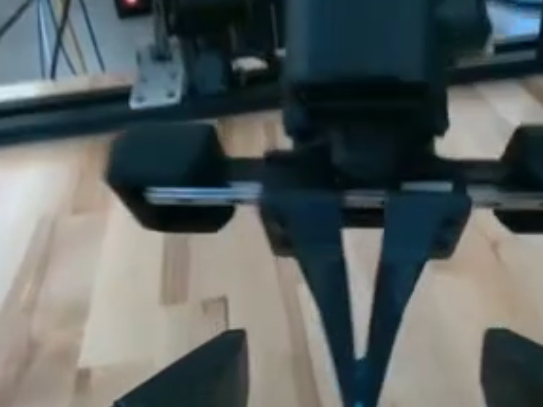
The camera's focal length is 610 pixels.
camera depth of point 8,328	0.384 m.
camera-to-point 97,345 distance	0.361 m.
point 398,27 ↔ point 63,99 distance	0.555 m.
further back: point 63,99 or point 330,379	Point 63,99.
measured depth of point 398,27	0.174 m.
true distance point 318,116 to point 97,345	0.222 m.
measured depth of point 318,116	0.210 m.
